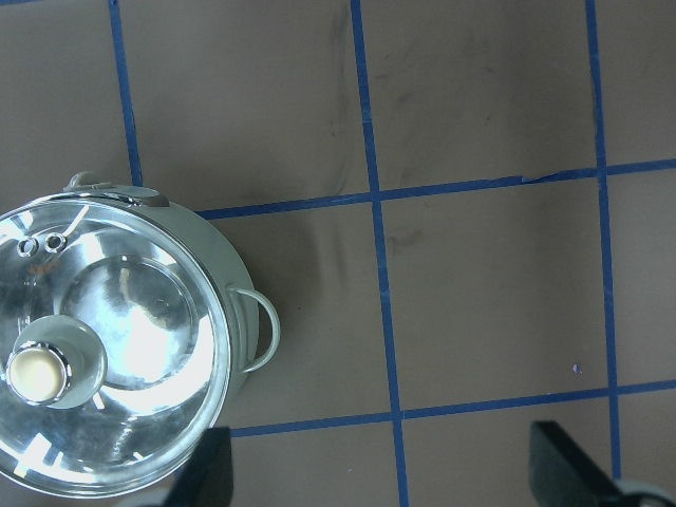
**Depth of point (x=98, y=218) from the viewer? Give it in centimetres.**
About 38.8 cm

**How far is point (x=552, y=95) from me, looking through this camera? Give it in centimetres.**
About 50.0 cm

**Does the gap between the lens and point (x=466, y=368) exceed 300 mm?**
Yep

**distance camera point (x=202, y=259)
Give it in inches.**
About 15.3 in

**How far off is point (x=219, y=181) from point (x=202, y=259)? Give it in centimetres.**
About 14.1 cm

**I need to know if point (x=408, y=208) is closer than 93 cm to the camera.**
Yep

